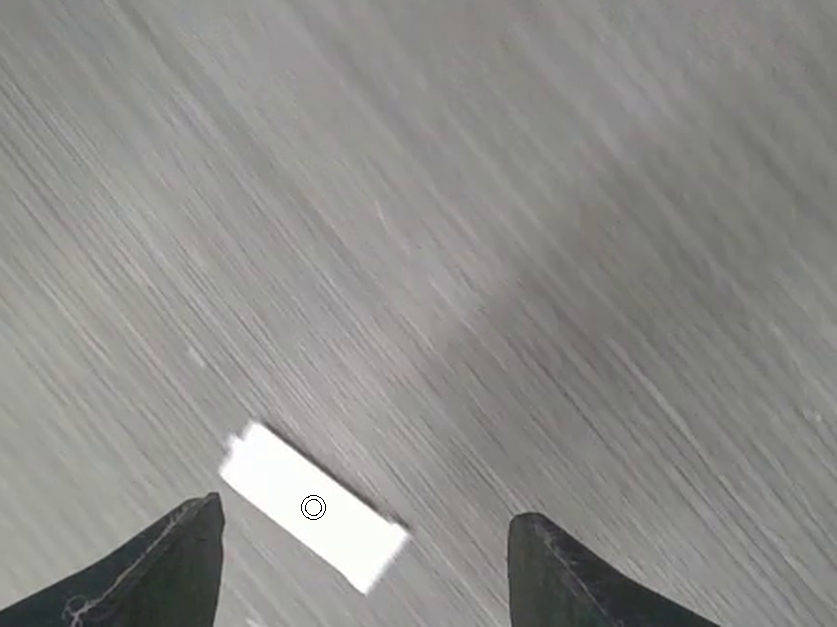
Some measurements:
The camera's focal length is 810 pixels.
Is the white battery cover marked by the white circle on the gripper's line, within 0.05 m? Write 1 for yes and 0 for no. 0
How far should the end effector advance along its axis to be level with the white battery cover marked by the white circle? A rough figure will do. 0.07 m.
